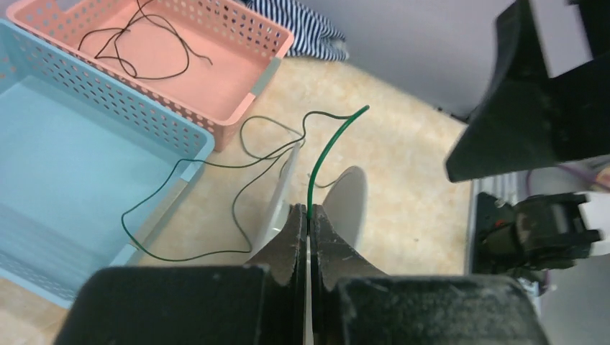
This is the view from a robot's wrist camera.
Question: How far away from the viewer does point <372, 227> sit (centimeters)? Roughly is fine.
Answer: 46

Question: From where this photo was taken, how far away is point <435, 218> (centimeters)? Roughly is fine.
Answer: 50

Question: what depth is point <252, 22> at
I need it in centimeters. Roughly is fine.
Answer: 48

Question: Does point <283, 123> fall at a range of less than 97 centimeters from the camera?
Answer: yes

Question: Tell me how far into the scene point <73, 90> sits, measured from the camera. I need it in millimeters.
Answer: 400

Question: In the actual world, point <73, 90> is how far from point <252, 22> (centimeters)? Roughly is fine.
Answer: 26

